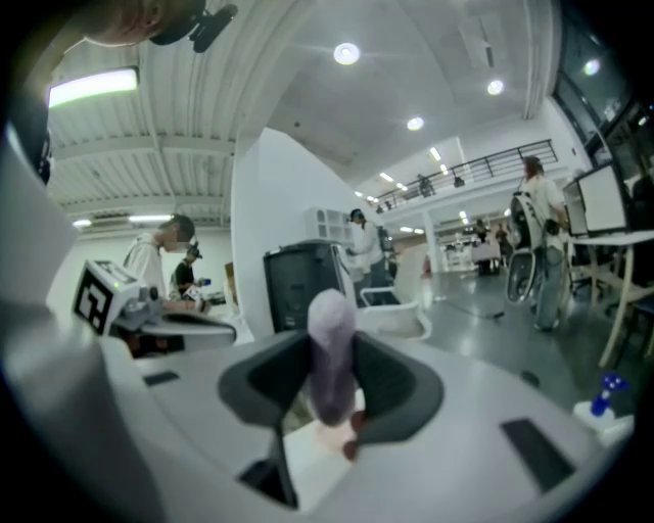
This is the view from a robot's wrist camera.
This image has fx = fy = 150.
What is the depth value of the spot at pixel (244, 216)? -> About 1.23 m
the camera and the spot at pixel (381, 191) less than 10 m apart? Answer yes or no. -> Yes
Depth of the spot at pixel (444, 305) from the viewer? -> About 1.85 m
Work out how far the spot at pixel (292, 163) is from the camera's viewpoint. -> About 2.55 m
I'd like the distance from the camera to the spot at pixel (414, 215). -> About 4.80 m
Compute the depth of the spot at pixel (356, 170) in camera coordinates. -> About 6.17 m
